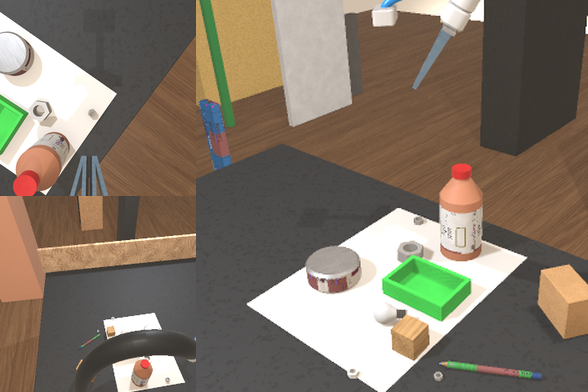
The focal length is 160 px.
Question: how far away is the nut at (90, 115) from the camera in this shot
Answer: ~34.6 centimetres

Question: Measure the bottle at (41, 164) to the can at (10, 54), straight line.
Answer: ~22.0 centimetres

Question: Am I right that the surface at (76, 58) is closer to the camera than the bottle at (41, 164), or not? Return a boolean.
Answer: False

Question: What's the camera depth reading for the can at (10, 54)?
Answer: ~31.2 centimetres

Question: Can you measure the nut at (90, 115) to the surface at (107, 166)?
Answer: ~85.4 centimetres

